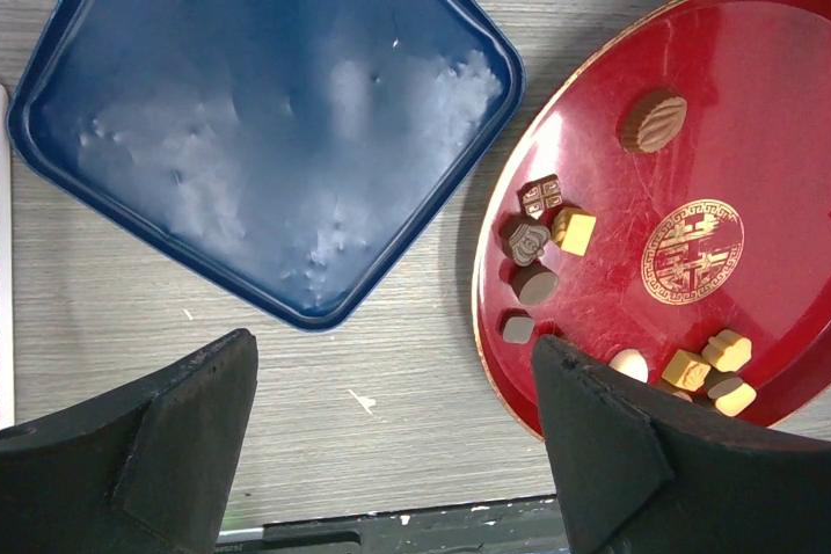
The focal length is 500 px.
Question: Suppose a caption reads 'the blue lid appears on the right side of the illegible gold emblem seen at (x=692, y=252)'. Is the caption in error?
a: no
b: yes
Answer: b: yes

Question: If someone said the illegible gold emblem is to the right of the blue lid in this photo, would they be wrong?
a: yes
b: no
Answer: b: no

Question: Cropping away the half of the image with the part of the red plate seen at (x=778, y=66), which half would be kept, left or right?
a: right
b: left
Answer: b: left

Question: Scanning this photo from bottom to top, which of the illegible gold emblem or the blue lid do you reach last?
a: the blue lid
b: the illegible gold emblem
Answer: a: the blue lid

